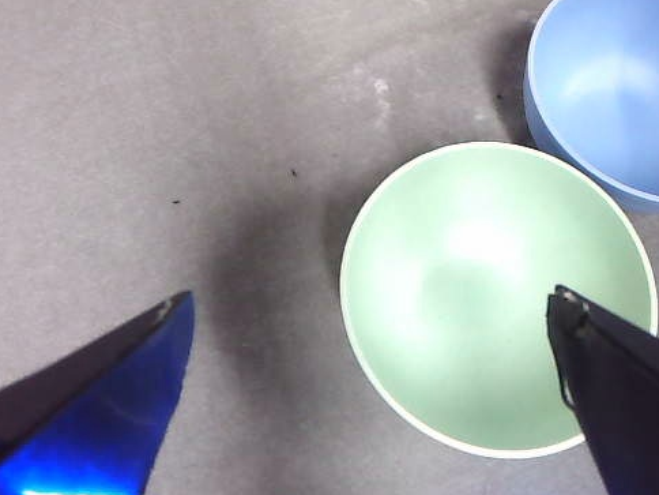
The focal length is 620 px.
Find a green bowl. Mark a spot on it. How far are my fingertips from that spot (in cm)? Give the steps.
Where the fingertips would meet: pixel (372, 308), depth ≈ 13.3 cm
Green bowl: pixel (463, 240), depth ≈ 37.2 cm
Ahead = object depth - fingertip depth = 37.2 - 13.3 = 23.9 cm
Right of the fingertips ≈ 5.5 cm
Down from the fingertips ≈ 0.7 cm
Distance = sqrt(ahead^2 + right^2 + down^2) = sqrt(23.9^2 + 5.5^2 + 0.7^2) = 24.5 cm
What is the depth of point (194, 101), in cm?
42.0
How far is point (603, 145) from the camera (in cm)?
40.6
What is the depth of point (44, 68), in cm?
42.7
